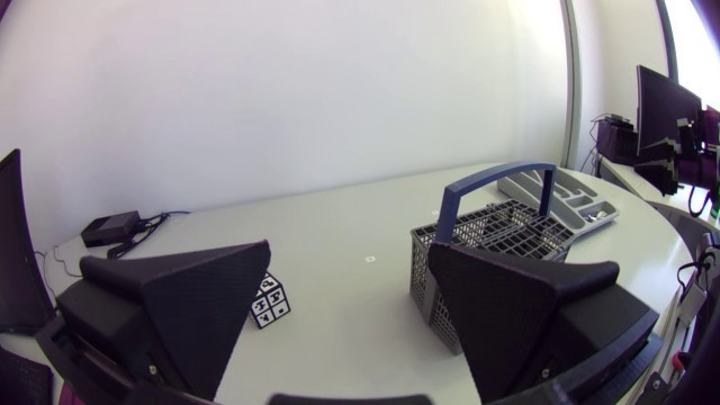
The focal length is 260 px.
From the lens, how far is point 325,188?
81.7 cm

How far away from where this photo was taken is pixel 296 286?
1.348ft

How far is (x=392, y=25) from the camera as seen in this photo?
0.686m

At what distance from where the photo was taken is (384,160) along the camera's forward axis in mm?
836

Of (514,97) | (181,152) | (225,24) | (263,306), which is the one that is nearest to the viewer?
(263,306)

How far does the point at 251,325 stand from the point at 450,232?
313 millimetres

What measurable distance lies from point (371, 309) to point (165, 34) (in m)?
0.881

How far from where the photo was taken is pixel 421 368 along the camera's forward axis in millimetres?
245

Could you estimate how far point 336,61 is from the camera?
2.268 feet

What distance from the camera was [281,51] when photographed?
642mm

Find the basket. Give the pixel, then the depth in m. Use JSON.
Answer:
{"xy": [484, 230], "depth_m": 0.313}

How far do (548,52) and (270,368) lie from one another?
61.02 inches

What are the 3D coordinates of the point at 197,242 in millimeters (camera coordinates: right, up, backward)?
(-382, -148, -548)

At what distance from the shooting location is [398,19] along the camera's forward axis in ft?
2.244

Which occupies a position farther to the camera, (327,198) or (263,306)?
(327,198)

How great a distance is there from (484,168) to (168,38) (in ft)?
3.844

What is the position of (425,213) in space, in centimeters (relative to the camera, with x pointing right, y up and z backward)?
(18.9, -7.4, -61.1)

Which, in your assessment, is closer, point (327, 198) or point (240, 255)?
point (240, 255)
